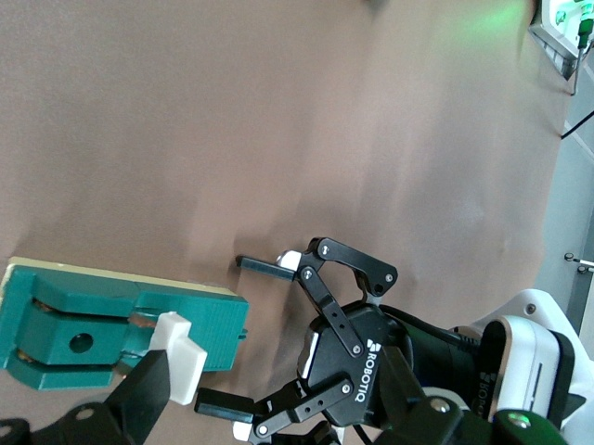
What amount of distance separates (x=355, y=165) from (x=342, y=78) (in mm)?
70

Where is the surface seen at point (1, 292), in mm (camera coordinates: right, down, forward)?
(-132, 30, 158)

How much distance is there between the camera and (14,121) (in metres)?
0.162

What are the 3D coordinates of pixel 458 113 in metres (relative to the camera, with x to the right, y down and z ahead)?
(0.172, -0.120, 0.386)

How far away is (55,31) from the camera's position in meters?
0.166

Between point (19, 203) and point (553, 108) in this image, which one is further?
point (553, 108)

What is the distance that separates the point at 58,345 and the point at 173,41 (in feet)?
0.536

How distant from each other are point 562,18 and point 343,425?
55.1cm

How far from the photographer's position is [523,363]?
6.56 inches

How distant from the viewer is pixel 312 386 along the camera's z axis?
20.6 centimetres

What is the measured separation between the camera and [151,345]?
0.515 ft

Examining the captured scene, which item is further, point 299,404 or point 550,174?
point 550,174

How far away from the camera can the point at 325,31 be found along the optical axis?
262 millimetres

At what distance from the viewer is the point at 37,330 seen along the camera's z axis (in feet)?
0.482

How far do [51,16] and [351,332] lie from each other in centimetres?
21.9

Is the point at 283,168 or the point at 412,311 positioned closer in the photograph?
the point at 283,168

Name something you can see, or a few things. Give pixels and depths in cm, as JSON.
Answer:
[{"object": "switch", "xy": [102, 324], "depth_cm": 15.5}, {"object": "white handle", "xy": [182, 358], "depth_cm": 14.8}]

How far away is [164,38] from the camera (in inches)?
7.72
